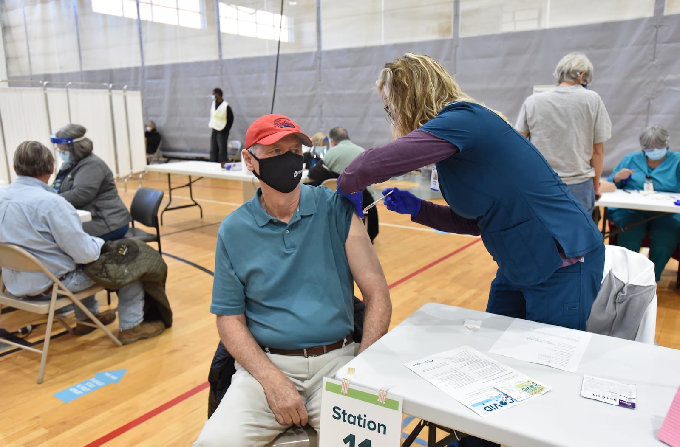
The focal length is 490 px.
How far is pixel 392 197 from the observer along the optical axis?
1.66 m

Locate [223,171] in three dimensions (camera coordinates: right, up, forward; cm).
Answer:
(-131, 59, 558)

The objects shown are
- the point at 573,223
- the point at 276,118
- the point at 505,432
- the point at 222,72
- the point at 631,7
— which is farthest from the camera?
the point at 222,72

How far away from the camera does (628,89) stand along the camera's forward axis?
21.1 ft

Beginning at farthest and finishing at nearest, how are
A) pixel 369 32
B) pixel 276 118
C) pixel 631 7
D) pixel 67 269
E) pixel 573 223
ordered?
1. pixel 369 32
2. pixel 631 7
3. pixel 67 269
4. pixel 276 118
5. pixel 573 223

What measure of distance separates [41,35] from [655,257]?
15383mm

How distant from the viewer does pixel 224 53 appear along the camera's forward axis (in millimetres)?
10336

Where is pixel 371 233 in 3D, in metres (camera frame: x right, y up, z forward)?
(0.32, -0.10, 5.07)

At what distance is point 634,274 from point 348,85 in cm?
780

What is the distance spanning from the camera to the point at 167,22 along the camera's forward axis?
11078 millimetres

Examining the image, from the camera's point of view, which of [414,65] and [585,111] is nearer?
[414,65]

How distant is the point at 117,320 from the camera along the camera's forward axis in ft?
11.0

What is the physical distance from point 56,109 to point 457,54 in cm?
613

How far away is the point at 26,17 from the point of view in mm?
13672

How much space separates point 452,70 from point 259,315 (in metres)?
7.02

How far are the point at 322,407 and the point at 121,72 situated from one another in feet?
42.7

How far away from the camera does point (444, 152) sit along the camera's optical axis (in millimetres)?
1210

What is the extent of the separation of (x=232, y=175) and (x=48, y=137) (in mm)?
3555

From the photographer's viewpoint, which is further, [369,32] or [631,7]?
[369,32]

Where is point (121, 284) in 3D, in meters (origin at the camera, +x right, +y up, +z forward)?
(-1.25, -0.35, 2.83)

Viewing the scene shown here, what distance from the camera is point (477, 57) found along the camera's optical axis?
24.8ft

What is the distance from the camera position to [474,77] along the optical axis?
7.65 m

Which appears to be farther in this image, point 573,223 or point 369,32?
point 369,32
